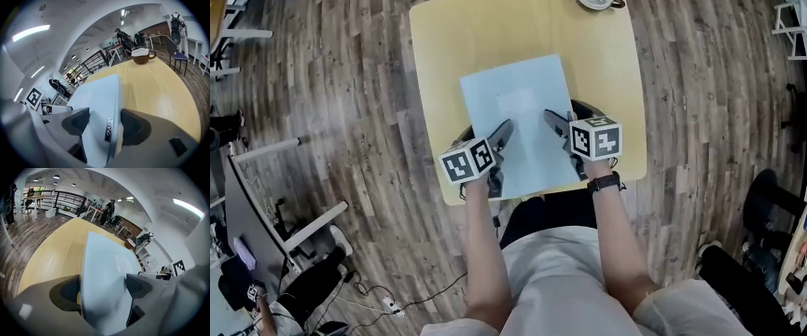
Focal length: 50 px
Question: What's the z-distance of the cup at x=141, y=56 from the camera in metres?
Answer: 0.187 m

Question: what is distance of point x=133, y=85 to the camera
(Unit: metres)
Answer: 0.177 m

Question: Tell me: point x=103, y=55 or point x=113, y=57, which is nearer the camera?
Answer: point x=103, y=55

